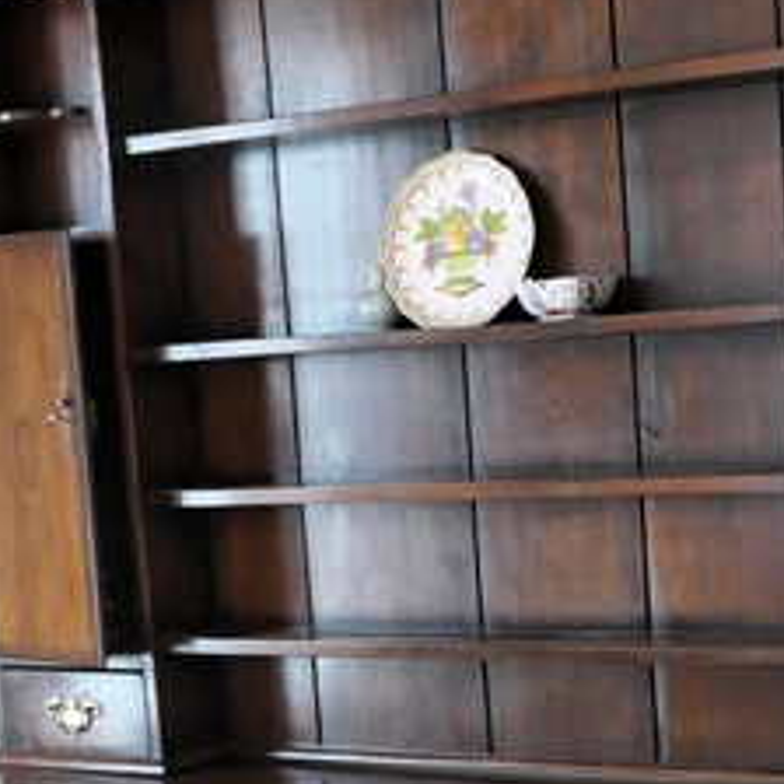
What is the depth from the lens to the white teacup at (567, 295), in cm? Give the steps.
Edges: (516, 300), (614, 296)
Physical span parallel to the image plane ≈ 11.9 cm
Apparent span = √((614 - 516)² + (300 - 296)²) = 98 px
Focal length ≈ 2330 px
Depth = focal length · physical span / apparent span = 2330 · 11.9 / 98 = 282.9 cm
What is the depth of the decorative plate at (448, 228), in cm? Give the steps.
Edges: (457, 150), (457, 330)
Physical span parallel to the image plane ≈ 23.0 cm
Apparent span = 330 - 150 = 180 px
Depth = focal length · physical span / apparent span = 2330 · 23.0 / 180 = 297.7 cm
